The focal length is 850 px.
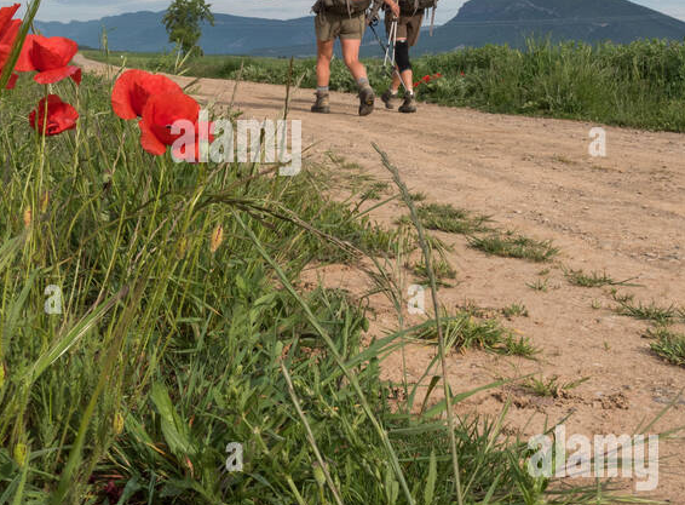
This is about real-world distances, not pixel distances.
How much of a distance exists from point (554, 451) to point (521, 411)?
0.36m

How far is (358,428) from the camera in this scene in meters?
1.72

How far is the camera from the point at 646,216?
4.92 meters

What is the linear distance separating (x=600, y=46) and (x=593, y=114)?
2.75 metres

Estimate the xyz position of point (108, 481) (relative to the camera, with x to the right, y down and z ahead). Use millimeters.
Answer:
(-456, 443, 1641)

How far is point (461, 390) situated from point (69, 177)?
48.1 inches

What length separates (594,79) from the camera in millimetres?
10003

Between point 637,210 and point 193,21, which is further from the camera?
point 193,21

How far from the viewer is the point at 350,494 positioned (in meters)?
1.53

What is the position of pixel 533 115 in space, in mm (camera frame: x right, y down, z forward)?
(2101, -1546, 9812)

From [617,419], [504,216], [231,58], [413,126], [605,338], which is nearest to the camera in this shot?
[617,419]

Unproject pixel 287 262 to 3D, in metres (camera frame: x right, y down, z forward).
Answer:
(-0.18, 0.03, 2.72)

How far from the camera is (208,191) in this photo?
82.0 inches

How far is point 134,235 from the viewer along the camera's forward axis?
1.65 meters

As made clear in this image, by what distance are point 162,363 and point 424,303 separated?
1432mm

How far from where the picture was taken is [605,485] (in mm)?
1960

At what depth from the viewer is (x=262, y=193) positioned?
9.99 feet

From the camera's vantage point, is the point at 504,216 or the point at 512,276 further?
the point at 504,216

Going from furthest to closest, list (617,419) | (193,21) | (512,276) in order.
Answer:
(193,21), (512,276), (617,419)

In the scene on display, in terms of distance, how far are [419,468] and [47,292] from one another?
0.80 m

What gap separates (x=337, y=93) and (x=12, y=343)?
10804 millimetres

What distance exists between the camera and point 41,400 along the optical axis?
1.58m

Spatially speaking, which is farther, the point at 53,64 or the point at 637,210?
the point at 637,210
